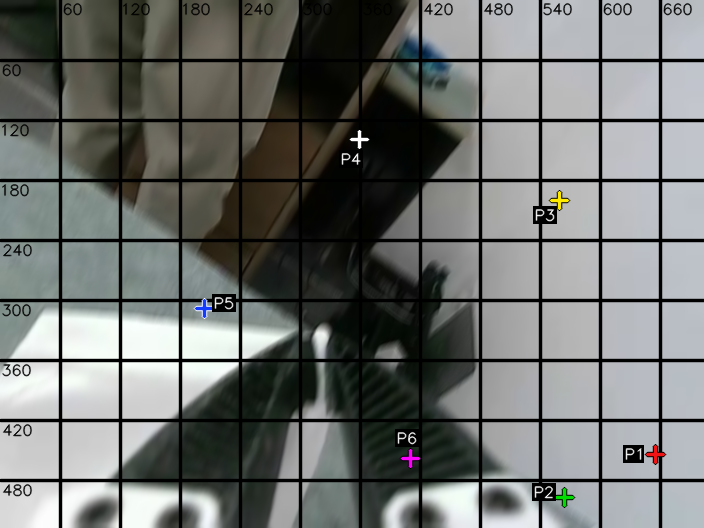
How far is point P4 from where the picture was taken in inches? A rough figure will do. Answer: 47 in.
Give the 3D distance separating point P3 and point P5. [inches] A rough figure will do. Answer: 33 in.
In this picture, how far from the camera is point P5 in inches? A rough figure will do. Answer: 18 in.
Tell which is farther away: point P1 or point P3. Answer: Point P3.
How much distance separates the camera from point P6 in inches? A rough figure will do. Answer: 3 in.
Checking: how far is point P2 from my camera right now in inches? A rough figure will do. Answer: 28 in.
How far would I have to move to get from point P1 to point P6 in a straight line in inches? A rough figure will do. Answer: 27 in.
